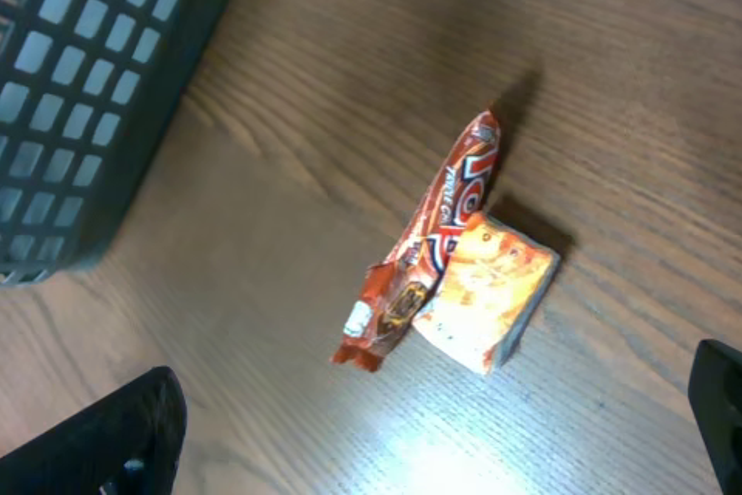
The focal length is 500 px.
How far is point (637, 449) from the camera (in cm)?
24.7
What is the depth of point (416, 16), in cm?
34.4
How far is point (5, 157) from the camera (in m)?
0.337
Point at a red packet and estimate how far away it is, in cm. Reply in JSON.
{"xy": [401, 279], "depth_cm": 28.9}
